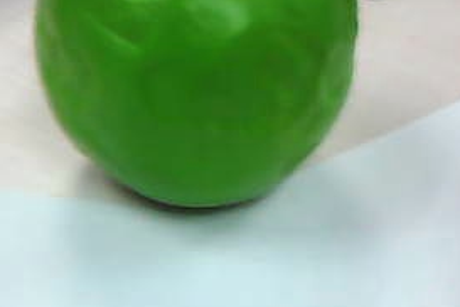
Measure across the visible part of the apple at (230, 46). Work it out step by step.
Actual size: about 7.3 cm
Endpoints: (36, 24), (353, 61)
Apparent size = sqrt((353 - 36)^2 + (61 - 24)^2) = 319 px
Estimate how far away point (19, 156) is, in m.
0.21
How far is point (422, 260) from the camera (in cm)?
19.4
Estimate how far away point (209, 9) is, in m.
0.15
